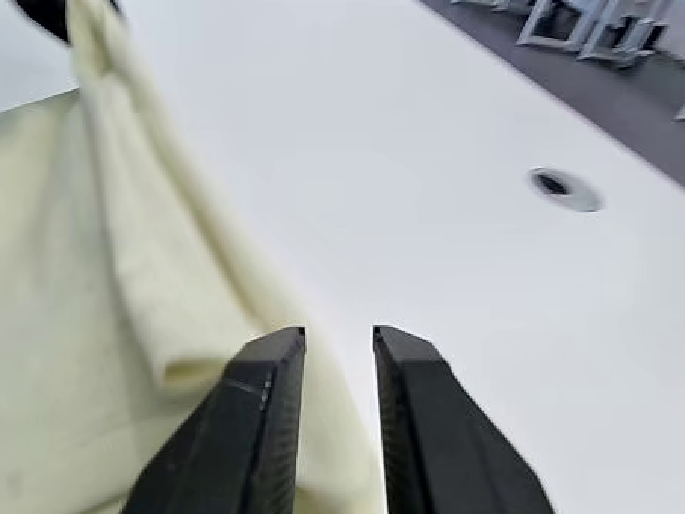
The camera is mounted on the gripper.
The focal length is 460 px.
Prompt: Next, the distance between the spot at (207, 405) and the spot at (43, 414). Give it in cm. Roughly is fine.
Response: Approx. 10 centimeters

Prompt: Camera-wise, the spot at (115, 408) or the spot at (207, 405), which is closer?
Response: The spot at (207, 405)

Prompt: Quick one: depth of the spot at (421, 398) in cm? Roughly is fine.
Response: Approx. 7 centimeters

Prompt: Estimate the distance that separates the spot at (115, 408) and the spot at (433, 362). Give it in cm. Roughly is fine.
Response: Approx. 11 centimeters

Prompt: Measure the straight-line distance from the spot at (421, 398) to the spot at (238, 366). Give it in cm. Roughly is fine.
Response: Approx. 3 centimeters

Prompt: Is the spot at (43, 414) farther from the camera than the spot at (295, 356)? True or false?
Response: True

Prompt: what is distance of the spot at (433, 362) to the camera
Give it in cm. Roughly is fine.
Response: Approx. 8 centimeters

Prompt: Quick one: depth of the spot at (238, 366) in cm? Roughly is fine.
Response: Approx. 7 centimeters

